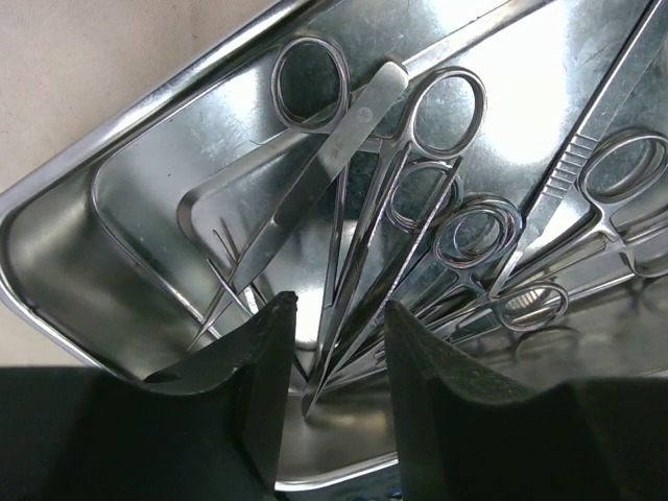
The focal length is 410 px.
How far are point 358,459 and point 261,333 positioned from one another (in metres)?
0.106

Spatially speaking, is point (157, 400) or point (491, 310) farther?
point (491, 310)

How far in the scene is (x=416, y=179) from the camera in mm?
143

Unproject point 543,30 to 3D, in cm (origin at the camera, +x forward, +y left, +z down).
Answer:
(11.7, -5.9, -6.5)

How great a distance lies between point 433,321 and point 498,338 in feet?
0.104

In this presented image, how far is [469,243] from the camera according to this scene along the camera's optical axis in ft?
0.516

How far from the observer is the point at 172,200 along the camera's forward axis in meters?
0.150

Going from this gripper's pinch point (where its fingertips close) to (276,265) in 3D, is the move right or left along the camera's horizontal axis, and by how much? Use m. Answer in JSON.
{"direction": "left", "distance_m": 0.025}

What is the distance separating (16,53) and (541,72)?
160mm

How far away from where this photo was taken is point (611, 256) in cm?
15.9

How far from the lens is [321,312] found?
0.587ft

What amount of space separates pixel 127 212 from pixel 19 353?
110mm

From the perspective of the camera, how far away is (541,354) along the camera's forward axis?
0.562 ft

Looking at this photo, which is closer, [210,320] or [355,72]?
[355,72]

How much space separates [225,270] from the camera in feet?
0.549

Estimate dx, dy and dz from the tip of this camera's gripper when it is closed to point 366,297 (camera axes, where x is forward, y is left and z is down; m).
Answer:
(0.024, -0.012, 0.000)

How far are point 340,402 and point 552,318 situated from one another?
0.352 feet

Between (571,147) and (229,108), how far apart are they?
0.114 m

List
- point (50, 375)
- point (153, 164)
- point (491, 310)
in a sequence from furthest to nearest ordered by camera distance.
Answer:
point (491, 310) → point (153, 164) → point (50, 375)

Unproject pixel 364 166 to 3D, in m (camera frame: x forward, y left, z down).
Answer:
(0.140, -0.008, -0.030)

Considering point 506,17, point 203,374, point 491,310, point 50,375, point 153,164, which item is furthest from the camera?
point 491,310

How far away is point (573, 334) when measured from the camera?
0.558 feet

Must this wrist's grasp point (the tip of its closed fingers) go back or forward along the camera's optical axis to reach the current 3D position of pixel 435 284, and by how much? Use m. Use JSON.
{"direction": "forward", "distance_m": 0.019}

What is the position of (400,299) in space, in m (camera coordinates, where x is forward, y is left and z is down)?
(0.173, -0.025, 0.019)

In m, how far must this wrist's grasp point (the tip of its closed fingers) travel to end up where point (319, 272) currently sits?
0.022

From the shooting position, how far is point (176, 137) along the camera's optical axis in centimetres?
13.6

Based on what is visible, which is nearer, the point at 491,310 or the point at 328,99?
the point at 328,99
